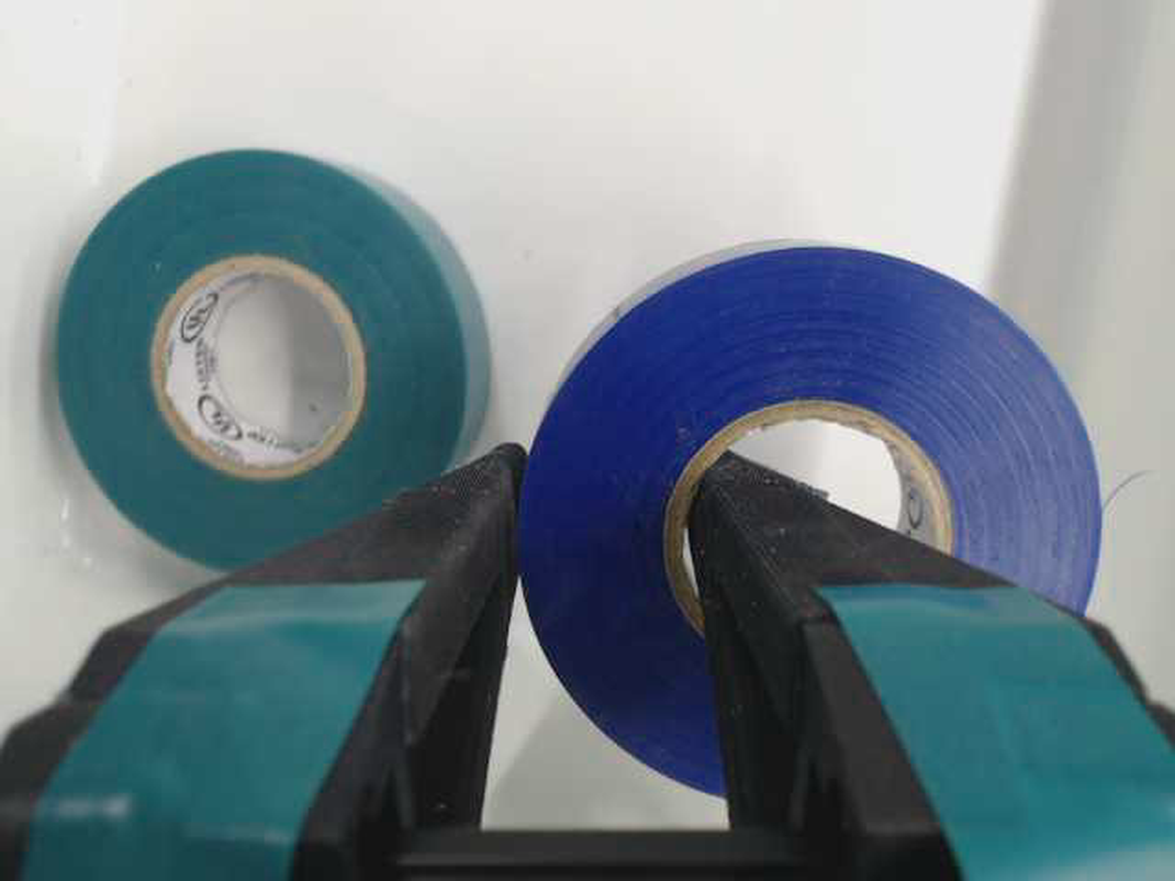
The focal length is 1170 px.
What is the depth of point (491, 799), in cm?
21.9
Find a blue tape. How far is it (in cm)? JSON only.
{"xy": [773, 325], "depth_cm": 13.1}
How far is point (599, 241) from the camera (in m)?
0.204
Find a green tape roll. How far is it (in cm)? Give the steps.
Location: (226, 490)
Endpoints: (74, 436), (450, 248)
Span in the image = sqrt((450 - 74)^2 + (436 - 248)^2) = 420 px
True span ≈ 7.1 cm
Distance from the camera = focal length * true span / span in the image = 1170 * 7.1 / 420 = 19.8 cm
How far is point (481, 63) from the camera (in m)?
0.203
